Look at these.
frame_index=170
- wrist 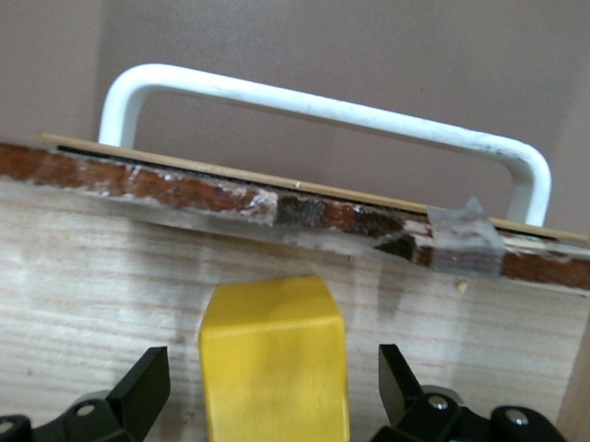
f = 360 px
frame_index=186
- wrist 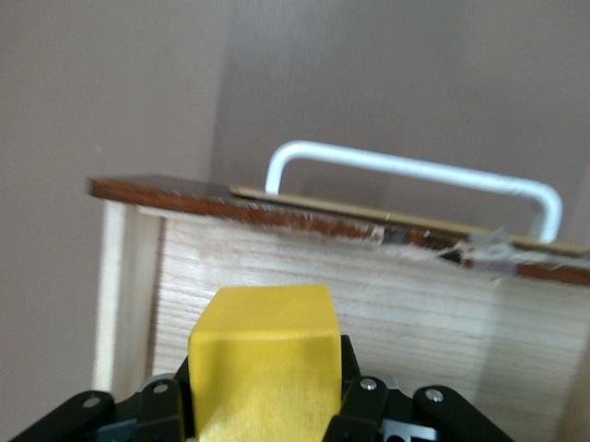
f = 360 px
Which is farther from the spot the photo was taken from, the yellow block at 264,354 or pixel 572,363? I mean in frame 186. Pixel 572,363
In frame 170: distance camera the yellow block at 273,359 0.117 meters
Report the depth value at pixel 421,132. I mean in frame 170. 0.124 meters
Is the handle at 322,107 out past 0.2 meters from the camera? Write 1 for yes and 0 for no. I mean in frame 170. 0
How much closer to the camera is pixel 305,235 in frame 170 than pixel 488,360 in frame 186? 0.141 meters
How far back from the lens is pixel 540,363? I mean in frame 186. 0.255 meters
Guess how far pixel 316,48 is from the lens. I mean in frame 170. 0.249 meters
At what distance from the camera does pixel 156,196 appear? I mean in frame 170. 0.089 meters
